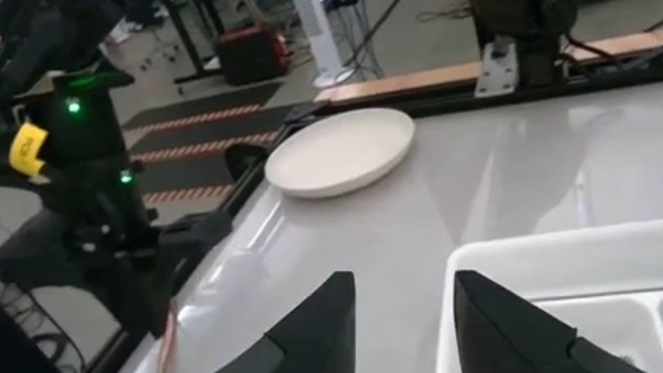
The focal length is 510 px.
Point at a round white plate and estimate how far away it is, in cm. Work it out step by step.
Position in the image: (344, 152)
Edges: (267, 178), (414, 129)
Apparent size = sqrt((414 - 267)**2 + (178 - 129)**2) = 155 px
Physical size ~ 19.6 cm
Distance from the camera = focal length * physical size / apparent size = 510 * 19.6 / 155 = 64.5 cm
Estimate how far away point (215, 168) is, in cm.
297.7
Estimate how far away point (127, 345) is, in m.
0.483
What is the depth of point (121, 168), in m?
0.378
